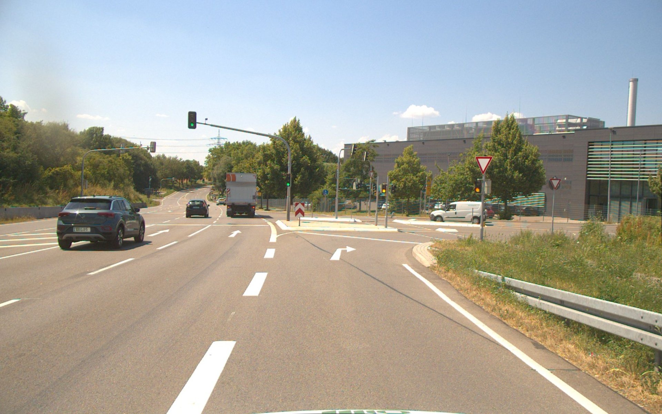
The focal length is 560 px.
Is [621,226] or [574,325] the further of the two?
[621,226]

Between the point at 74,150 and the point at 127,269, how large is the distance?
48.7 metres

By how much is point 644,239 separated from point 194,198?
32.0 m

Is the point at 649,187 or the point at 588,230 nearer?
the point at 588,230

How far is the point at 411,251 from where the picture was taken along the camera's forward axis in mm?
17502

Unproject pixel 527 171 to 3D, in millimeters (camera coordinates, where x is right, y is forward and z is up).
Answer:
(18375, 53557, 2941)

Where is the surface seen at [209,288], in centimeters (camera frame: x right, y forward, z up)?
(-221, 968, -141)

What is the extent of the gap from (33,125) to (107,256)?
4548 cm

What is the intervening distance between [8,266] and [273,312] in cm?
804

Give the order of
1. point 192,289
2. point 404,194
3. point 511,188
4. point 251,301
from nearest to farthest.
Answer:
1. point 251,301
2. point 192,289
3. point 511,188
4. point 404,194

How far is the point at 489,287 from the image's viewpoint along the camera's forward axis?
31.4ft

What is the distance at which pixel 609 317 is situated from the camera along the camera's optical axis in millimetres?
5882

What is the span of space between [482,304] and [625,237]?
1821 centimetres

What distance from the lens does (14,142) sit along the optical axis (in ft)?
137

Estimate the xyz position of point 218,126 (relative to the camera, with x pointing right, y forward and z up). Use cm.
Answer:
(-770, 3647, 482)

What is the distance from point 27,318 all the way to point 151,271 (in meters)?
4.61

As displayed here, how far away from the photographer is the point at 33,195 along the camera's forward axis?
43616mm

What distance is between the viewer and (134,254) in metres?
15.5

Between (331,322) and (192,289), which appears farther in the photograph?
(192,289)

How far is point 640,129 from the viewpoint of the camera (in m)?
68.4

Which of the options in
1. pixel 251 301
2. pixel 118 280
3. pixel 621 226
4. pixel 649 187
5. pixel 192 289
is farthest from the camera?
pixel 649 187

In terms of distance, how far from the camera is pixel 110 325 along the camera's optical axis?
265 inches

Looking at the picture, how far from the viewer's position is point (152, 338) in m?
6.07
